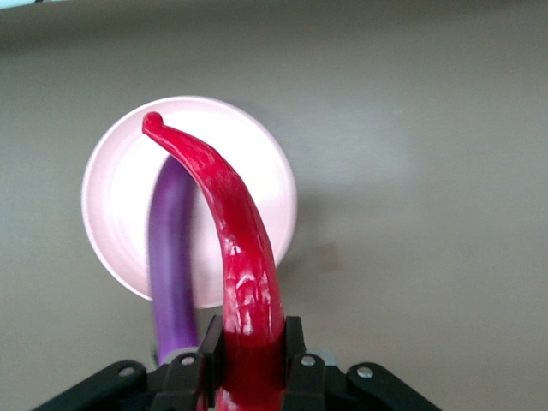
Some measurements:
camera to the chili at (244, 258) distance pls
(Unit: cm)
13.5

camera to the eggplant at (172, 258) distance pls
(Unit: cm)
28.8

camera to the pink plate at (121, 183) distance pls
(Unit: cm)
32.4

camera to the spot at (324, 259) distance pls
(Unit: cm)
33.4

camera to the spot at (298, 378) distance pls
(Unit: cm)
10.4

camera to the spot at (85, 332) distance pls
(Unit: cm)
34.8

